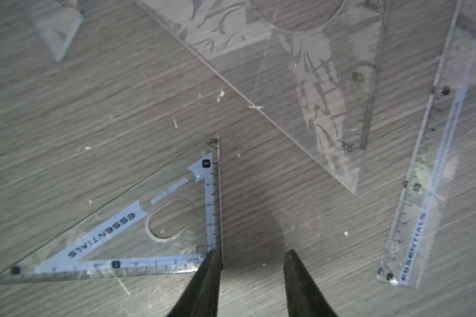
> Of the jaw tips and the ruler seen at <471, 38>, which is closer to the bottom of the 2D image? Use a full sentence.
The jaw tips are nearer the bottom of the 2D image than the ruler seen at <471, 38>.
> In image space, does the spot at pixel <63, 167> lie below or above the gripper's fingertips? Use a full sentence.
The spot at pixel <63, 167> appears above the gripper's fingertips in the 2D image.
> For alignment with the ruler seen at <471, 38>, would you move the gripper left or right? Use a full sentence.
The ruler seen at <471, 38> lies to the gripper's right.
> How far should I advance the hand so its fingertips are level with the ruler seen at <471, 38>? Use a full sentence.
The approach depth from the fingertips to the ruler seen at <471, 38> is about 1.8 inches.
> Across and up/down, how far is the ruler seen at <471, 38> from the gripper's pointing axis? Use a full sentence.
The sideways and vertical offset from the gripper's axis to the ruler seen at <471, 38> is 4.2 inches right and 3.7 inches up.
